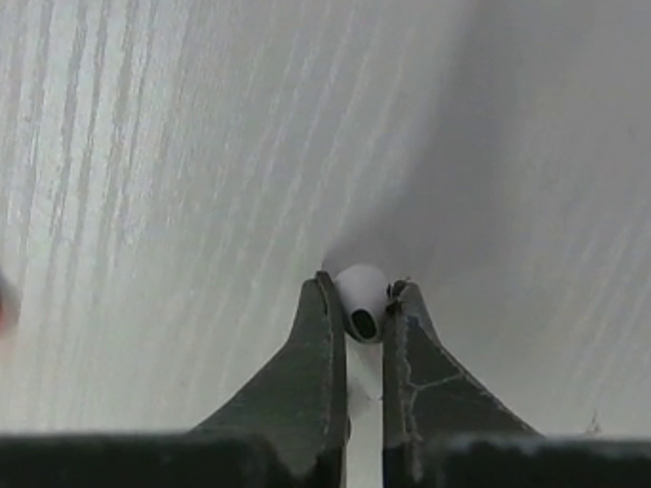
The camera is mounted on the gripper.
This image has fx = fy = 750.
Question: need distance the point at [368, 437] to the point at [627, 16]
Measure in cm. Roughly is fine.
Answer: They're about 9 cm apart.

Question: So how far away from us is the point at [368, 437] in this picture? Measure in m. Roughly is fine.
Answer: Around 0.10 m.

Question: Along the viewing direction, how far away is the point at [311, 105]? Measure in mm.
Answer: 141 mm, roughly.

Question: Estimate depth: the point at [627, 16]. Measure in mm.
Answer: 131 mm from the camera.

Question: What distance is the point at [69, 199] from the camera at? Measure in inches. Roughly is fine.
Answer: Maybe 6 in.

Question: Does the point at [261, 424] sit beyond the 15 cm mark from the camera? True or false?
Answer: false

